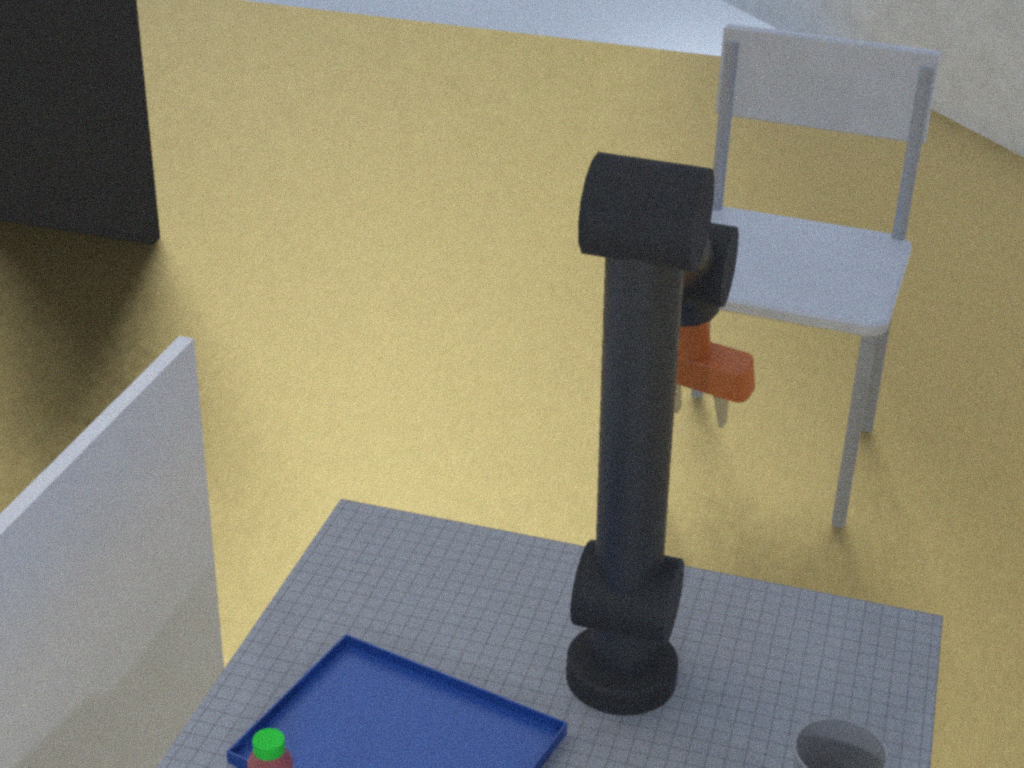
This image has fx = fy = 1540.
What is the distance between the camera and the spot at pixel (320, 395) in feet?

Around 11.3 feet

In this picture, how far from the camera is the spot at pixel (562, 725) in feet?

Around 5.3 feet

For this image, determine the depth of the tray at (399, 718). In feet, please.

Around 5.3 feet

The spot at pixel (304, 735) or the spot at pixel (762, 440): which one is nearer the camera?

The spot at pixel (304, 735)

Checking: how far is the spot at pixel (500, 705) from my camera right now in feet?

Around 5.4 feet

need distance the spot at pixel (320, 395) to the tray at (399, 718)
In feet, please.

Around 6.1 feet

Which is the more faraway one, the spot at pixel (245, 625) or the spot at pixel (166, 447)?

The spot at pixel (245, 625)

